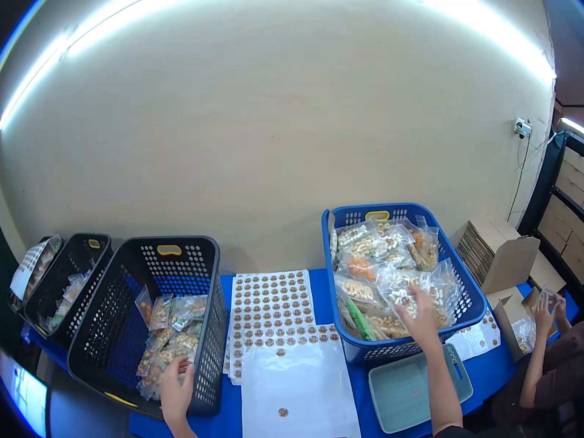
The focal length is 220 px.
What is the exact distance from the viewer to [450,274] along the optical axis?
1.895ft

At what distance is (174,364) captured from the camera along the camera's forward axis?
1.010ft

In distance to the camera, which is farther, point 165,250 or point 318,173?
point 318,173

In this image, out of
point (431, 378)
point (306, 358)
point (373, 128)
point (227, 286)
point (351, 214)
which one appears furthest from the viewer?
point (227, 286)

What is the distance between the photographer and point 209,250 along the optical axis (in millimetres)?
696

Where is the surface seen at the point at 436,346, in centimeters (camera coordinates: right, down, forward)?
(26.9, 24.4, 30.8)

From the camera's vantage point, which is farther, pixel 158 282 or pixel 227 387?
pixel 158 282

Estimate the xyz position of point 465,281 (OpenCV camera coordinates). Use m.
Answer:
(0.529, 0.192, 0.515)

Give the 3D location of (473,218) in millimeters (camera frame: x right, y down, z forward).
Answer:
(964, -6, 903)

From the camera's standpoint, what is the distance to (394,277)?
640 millimetres

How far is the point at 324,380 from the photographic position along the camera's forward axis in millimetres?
578

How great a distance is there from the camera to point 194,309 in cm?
70.8

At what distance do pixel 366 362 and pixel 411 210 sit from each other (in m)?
0.615

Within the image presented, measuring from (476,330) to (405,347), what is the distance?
0.503 metres

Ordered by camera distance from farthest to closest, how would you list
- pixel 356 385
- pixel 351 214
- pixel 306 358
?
pixel 351 214 > pixel 306 358 > pixel 356 385

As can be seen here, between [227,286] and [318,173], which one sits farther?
[227,286]

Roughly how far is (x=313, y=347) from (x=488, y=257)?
91.6 cm

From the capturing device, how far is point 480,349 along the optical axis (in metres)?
0.522

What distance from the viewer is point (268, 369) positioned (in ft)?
2.029

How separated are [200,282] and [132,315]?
31.1 cm

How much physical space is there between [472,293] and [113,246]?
132.9 cm

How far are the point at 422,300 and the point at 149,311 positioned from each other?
0.896m

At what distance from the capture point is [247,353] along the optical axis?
2.192ft
